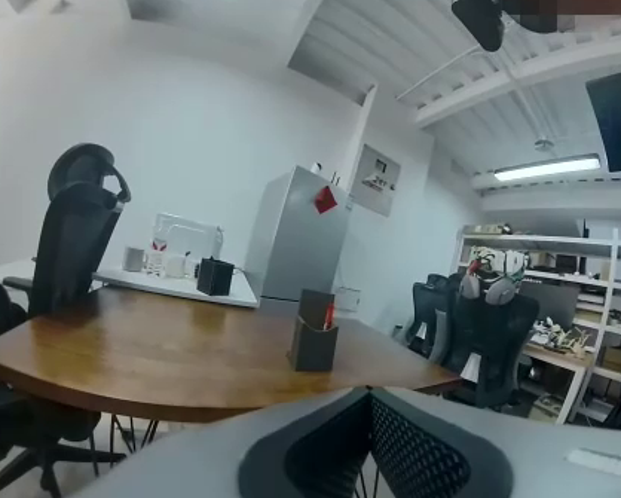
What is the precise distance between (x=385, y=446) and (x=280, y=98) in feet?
8.040

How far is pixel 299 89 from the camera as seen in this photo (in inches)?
80.60

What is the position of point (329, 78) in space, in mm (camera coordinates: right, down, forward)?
(109, -1866, 2207)

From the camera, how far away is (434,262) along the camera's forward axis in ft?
8.814

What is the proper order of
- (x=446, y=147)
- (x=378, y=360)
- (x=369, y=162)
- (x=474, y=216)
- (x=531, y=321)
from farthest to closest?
(x=474, y=216)
(x=446, y=147)
(x=369, y=162)
(x=531, y=321)
(x=378, y=360)

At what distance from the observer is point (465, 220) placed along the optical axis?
2.946 metres

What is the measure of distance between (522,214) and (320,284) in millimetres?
3481

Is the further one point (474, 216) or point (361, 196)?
point (474, 216)

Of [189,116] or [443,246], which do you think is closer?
[189,116]

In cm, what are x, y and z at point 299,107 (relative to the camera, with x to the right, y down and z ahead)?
(-15.6, -134.9, 205.5)

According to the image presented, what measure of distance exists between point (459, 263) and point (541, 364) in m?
1.802

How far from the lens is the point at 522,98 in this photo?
1193 mm

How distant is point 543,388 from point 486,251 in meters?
2.248

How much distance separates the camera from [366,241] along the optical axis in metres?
2.146

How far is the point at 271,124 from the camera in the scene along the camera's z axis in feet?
6.478

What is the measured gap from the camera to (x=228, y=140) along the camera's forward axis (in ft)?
6.096

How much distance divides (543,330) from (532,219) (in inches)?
93.45

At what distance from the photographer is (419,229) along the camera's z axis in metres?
2.552

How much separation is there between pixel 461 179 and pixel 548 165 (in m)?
1.441

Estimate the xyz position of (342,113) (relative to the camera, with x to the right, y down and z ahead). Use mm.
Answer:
(273, -1422, 2208)

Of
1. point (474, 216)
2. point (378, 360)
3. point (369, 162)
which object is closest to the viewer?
point (378, 360)

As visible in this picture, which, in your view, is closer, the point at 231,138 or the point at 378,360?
the point at 378,360

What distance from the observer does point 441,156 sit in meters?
2.692
